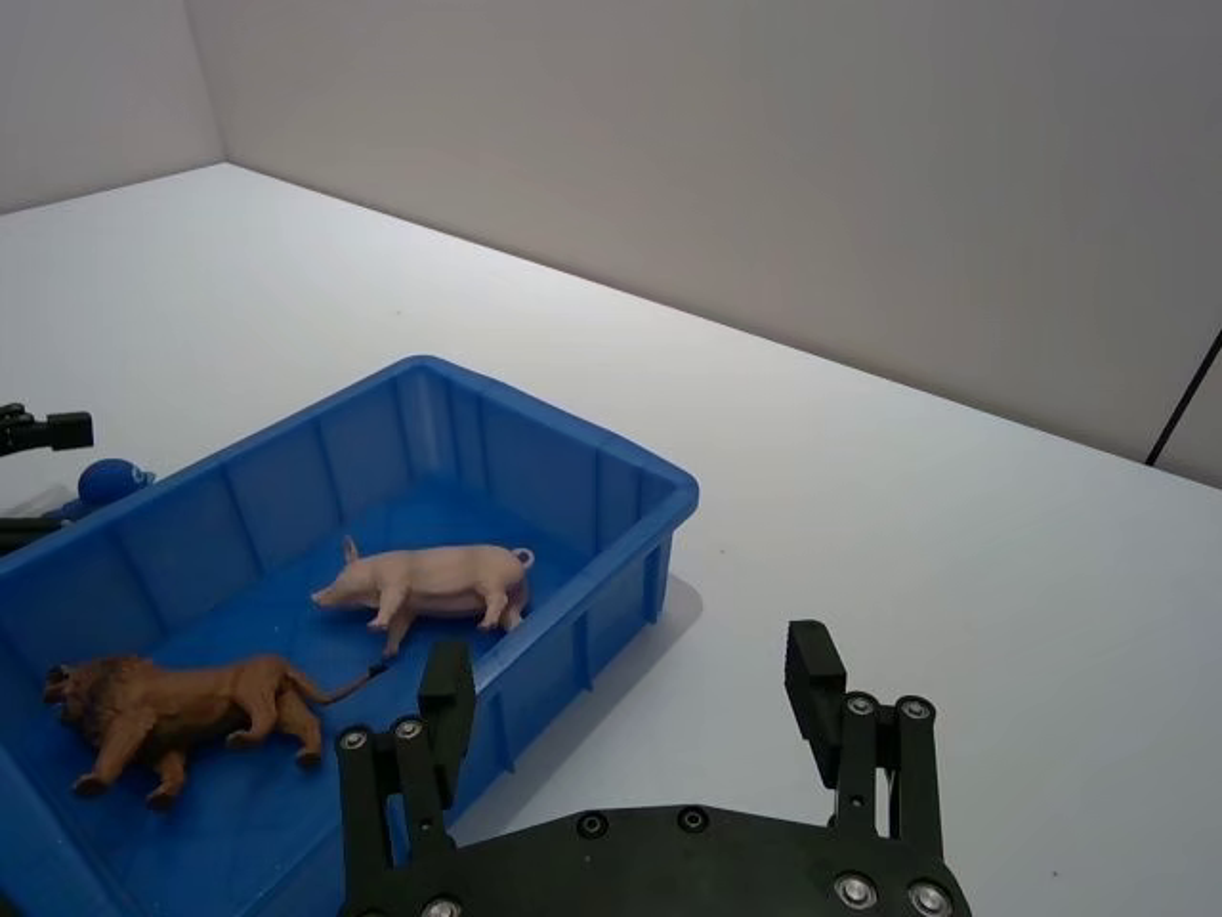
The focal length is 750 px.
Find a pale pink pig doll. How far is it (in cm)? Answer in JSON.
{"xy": [468, 581], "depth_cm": 32.5}
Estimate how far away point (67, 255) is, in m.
0.659
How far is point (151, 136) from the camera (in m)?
0.813
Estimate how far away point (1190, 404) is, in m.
0.414
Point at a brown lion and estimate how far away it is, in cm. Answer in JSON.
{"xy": [142, 711], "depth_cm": 26.2}
